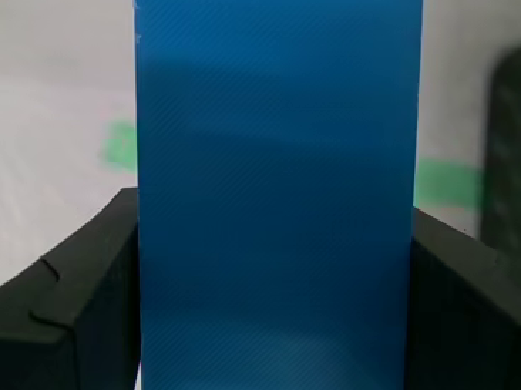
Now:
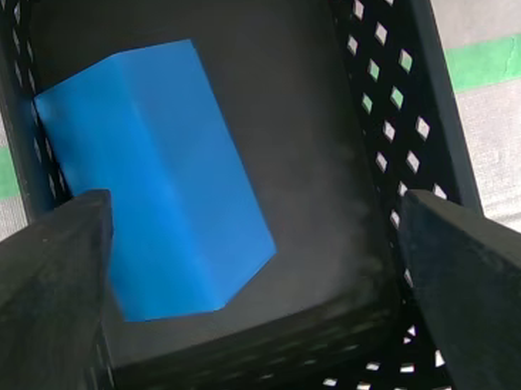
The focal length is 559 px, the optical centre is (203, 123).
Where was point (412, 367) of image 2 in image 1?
out of view
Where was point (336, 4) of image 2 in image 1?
out of view
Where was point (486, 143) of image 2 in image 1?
out of view
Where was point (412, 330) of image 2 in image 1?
out of view
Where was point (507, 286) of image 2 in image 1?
on the gripper
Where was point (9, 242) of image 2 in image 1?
on the gripper
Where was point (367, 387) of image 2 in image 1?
out of view
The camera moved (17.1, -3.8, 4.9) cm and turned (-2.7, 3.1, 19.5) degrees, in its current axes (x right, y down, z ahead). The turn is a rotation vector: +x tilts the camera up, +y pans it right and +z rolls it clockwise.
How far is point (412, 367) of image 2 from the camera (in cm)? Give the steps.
In image 1: out of view, so can't triangulate
Estimated depth ≈ 21.4 cm
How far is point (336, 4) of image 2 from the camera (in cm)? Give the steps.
In image 1: out of view, so can't triangulate
Estimated depth ≈ 22.8 cm
